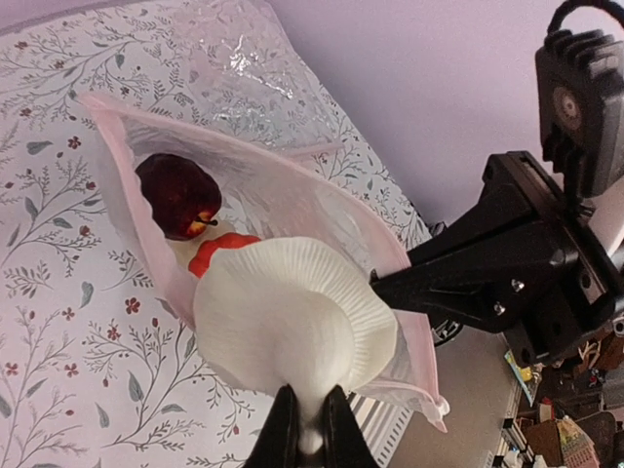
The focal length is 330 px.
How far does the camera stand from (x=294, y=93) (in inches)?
22.98

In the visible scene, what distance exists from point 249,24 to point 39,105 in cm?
44.4

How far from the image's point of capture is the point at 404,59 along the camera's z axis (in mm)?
587

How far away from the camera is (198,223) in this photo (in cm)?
27.0

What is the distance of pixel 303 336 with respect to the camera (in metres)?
0.097

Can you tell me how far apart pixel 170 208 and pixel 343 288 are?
0.181 metres

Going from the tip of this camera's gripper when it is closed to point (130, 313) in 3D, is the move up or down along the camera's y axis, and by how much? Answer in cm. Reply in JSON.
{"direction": "down", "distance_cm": 3.3}

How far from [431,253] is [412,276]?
0.041 ft

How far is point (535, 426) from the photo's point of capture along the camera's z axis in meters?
0.995

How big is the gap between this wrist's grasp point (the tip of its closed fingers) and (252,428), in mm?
296

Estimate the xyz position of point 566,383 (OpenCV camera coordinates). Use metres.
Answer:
(3.362, 2.005, 3.102)

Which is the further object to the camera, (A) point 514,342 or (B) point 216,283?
(A) point 514,342

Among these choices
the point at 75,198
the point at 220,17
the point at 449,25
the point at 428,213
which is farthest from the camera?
the point at 428,213

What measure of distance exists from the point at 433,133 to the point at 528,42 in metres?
0.275

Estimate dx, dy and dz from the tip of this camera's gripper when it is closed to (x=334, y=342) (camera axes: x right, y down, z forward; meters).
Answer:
(0.007, -0.018, 0.002)

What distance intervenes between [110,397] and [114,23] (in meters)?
0.514

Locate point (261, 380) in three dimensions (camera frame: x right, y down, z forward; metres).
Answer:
(-0.016, 0.052, 0.106)

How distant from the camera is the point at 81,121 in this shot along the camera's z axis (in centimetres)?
32.4

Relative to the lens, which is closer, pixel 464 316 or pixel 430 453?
pixel 464 316

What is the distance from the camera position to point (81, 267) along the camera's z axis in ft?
0.919

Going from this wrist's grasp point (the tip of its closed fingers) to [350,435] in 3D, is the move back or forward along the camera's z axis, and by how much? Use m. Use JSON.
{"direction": "back", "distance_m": 0.028}

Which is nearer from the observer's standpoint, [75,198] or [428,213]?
[75,198]

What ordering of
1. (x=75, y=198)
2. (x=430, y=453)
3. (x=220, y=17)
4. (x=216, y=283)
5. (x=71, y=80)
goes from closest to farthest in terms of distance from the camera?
(x=216, y=283) < (x=75, y=198) < (x=71, y=80) < (x=430, y=453) < (x=220, y=17)

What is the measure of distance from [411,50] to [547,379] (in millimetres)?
3998

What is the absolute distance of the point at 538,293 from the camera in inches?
4.77

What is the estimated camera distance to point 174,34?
1.494ft

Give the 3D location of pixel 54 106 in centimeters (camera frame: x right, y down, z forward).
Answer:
(-31.1, -15.0, 30.4)
